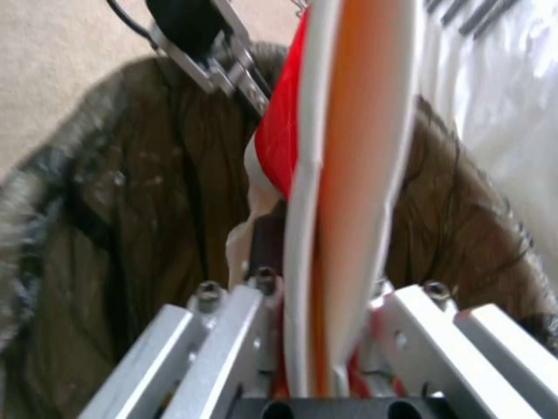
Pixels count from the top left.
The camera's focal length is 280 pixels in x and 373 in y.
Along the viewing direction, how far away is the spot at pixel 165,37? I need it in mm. About 189 millimetres.
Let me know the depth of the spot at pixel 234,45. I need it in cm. 20.7 centimetres from the camera.
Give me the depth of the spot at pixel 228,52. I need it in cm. 20.8 centimetres, roughly.
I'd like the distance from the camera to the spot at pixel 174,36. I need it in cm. The spot at pixel 174,36 sits about 19.1 centimetres away.
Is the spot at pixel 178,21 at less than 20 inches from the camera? Yes.
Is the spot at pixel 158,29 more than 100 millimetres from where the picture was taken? Yes.
